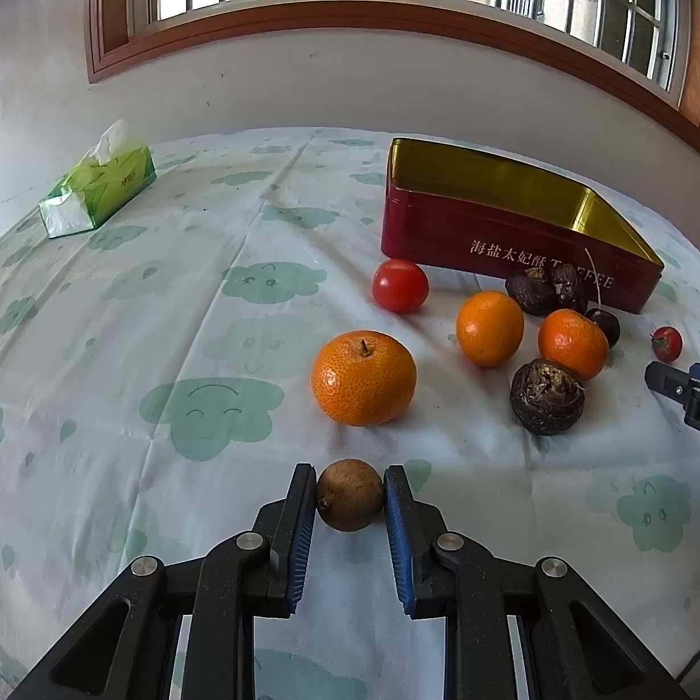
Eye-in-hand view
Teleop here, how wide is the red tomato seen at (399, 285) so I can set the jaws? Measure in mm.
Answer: Around 31 millimetres
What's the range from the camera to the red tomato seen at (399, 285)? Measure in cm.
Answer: Around 17.7 centimetres
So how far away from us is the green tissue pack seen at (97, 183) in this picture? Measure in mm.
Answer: Around 252 millimetres
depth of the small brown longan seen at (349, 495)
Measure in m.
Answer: Around 0.109 metres
